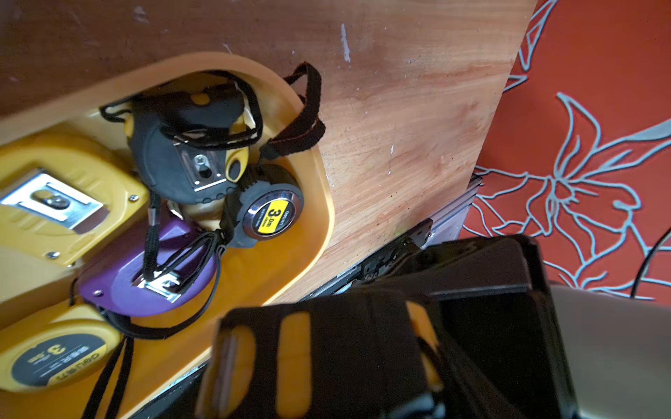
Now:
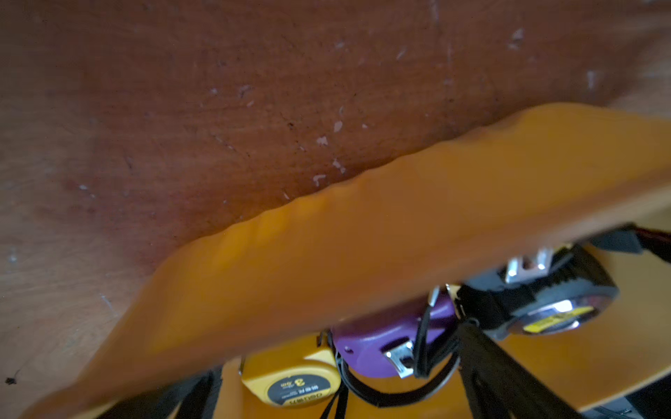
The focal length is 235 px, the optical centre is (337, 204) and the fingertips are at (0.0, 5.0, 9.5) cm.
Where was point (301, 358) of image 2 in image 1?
[48, 322]
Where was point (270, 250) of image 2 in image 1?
out of view
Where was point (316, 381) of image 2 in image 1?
[80, 341]
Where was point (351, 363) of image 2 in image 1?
[110, 306]
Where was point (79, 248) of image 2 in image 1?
out of view
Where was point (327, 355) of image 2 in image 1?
[85, 311]
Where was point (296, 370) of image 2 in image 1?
[43, 336]
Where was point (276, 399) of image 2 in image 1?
[34, 381]
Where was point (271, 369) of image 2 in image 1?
[7, 346]
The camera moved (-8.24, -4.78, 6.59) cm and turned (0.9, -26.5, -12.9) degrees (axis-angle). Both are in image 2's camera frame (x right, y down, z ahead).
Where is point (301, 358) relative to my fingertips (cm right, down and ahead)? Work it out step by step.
Same point in image 1: (48, 322)
Lens distortion: small
Corrected for the turn = (48, 322) rotated by (-0.9, 26.5, 12.9) degrees = (218, 252)
Shift in y = 252 - 358 = -106 px
Pixels from centre = 252 - 204 = 48 px
Depth = (focal length × move down - pixels from centre × move ahead) / shift = (235 × (-4.78) - 48 × 6.59) / (-106) = (-1123.3 - 316.32) / (-106) = -1439.62 / (-106) = 13.6 cm
Right of the camera ≈ -2.1 cm
Down from the camera ≈ 8.3 cm
From the fingertips = (right, down, depth) - fingertips = (-2.1, 8.3, 13.6) - (0.0, 5.0, 9.5) = (-2.1, 3.3, 4.1) cm
Between the fingers? no
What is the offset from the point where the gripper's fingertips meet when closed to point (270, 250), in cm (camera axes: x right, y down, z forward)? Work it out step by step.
Same point in image 1: out of view, so can't triangulate
Depth ≈ 8.6 cm
Right of the camera = (x - centre x) × depth / focal length = (270 - 337) × 8.6 / 235 = -2.5 cm
Down from the camera = (y - centre y) × depth / focal length = (250 - 204) × 8.6 / 235 = 1.7 cm
From the fingertips = (right, down, depth) - fingertips = (-2.5, 1.7, 8.6) - (0.0, 5.0, 9.5) = (-2.5, -3.3, -0.9) cm
Between the fingers? no
